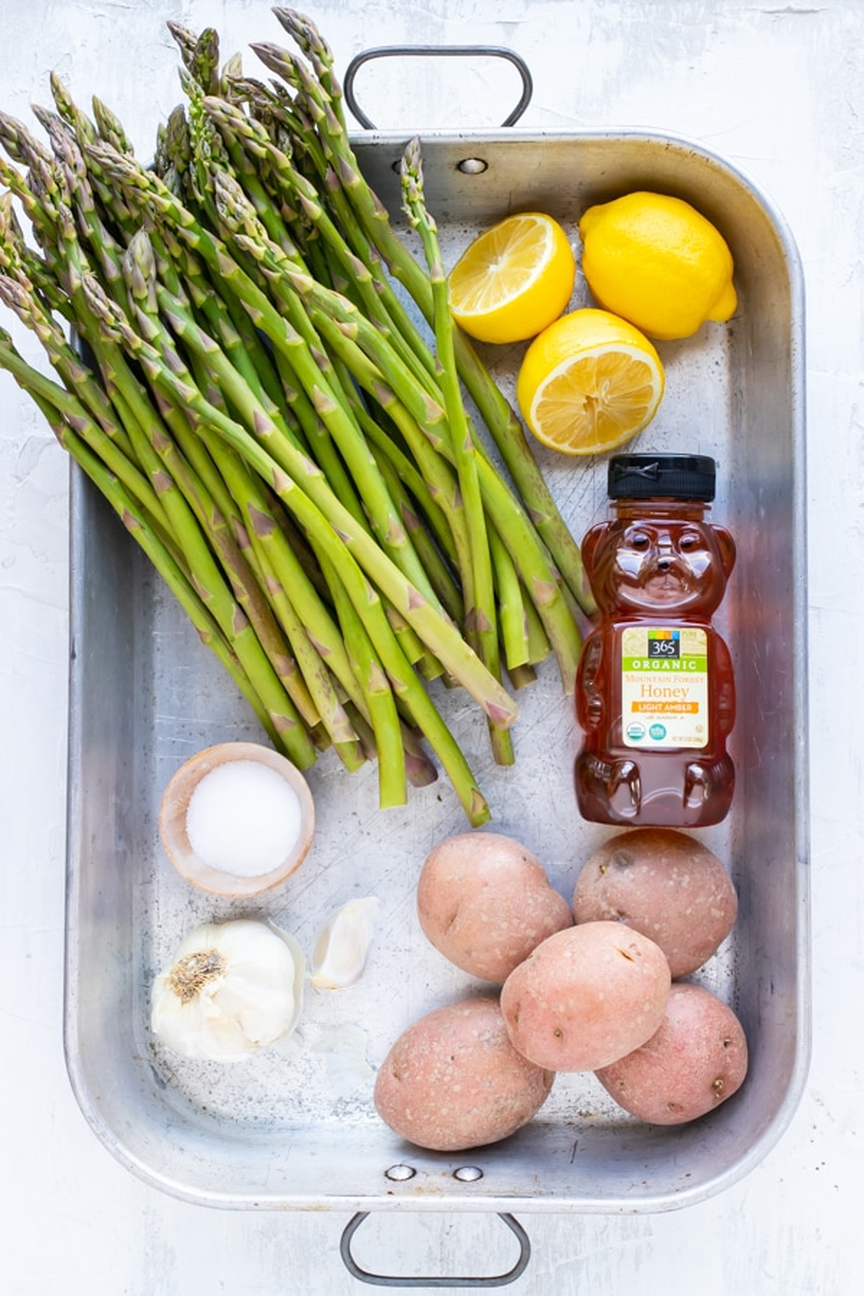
Question: To pick up the metal roasting pan, how wide is it across? A rough figure will do.
Answer: 36 cm

Question: I'd like the distance from the camera to the metal roasting pan. A rough figure will do.
Answer: 76 cm

Question: What's the grasp width for the red potato at (458, 1080)? A rough figure will do.
Answer: 6 cm

